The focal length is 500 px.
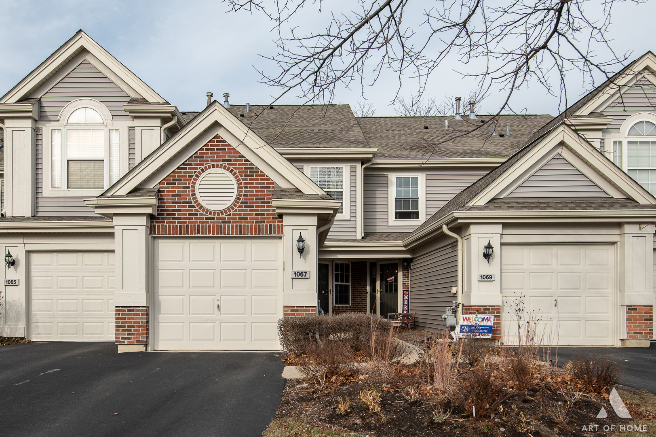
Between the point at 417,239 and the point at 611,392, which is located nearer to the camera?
the point at 611,392

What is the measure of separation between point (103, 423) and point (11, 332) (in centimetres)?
830

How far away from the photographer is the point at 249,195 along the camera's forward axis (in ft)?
34.3

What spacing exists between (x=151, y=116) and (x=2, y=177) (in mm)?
5318

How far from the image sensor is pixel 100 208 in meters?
10.2

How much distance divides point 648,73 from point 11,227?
56.9 feet

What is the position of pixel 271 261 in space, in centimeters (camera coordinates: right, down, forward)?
(-117, 89, 1052)

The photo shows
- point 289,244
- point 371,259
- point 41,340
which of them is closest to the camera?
point 289,244

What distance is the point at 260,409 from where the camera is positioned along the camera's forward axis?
6.21 m

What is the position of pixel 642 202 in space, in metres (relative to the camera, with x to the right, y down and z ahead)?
(7.16, -0.37, 11.48)

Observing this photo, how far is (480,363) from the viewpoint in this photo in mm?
6469

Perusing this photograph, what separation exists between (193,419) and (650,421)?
5090 mm

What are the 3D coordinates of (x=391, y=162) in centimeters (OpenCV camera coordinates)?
(205, -181, 1638)

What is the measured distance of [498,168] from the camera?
13492 millimetres

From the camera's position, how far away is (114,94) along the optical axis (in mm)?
13414

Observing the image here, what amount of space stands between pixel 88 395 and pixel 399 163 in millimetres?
11802

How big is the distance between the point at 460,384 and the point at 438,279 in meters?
7.88

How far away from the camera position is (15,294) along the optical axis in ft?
40.5

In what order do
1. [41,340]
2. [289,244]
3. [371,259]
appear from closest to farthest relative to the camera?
[289,244] < [41,340] < [371,259]

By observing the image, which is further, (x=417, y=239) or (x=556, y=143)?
(x=417, y=239)

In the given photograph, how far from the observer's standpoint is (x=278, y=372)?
8219 millimetres

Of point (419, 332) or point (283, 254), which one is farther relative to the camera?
point (419, 332)

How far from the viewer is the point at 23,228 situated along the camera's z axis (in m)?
12.3
